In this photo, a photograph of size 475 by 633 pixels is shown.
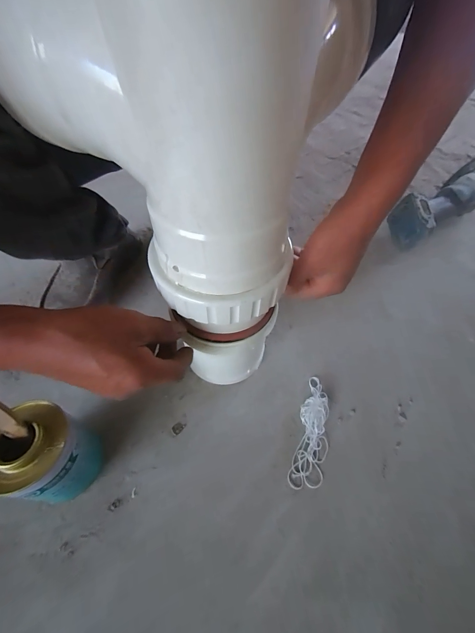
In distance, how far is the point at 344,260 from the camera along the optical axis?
272 millimetres

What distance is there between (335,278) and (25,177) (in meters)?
0.299

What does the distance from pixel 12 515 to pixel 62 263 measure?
34.1 centimetres

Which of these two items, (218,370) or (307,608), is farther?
(218,370)

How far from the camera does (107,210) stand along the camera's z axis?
414 millimetres

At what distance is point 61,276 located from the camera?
17.55 inches

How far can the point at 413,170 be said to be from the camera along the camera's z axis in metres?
0.238

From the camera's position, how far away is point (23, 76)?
6.07 inches

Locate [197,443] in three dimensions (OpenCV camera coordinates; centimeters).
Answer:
(-5.1, 16.1, 35.2)

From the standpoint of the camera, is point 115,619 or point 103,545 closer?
point 115,619

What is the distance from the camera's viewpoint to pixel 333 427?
1.198 ft

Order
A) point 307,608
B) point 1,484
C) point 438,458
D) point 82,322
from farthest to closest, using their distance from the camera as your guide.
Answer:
point 438,458 → point 307,608 → point 1,484 → point 82,322

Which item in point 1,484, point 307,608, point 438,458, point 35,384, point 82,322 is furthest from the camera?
point 35,384

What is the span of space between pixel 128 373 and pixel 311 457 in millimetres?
253

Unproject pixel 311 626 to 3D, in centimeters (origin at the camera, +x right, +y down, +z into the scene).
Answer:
(7.0, 29.3, 26.1)

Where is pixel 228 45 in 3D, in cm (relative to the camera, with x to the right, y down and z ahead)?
(-0.4, -11.5, 11.8)

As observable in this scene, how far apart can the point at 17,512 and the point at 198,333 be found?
28.1cm

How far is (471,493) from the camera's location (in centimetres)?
32.7

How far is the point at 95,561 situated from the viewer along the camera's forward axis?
0.281m

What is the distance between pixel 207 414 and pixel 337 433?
174 mm

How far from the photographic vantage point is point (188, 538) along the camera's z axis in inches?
11.73

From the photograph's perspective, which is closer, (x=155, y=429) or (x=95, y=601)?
(x=95, y=601)

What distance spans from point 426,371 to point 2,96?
1.766ft
